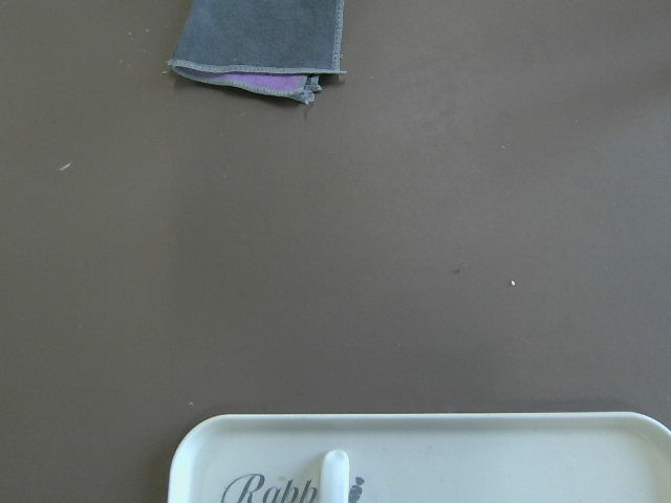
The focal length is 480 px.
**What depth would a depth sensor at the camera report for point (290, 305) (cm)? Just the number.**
33.3

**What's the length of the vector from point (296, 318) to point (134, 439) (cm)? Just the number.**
12.9

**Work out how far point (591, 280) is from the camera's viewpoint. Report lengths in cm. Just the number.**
32.6

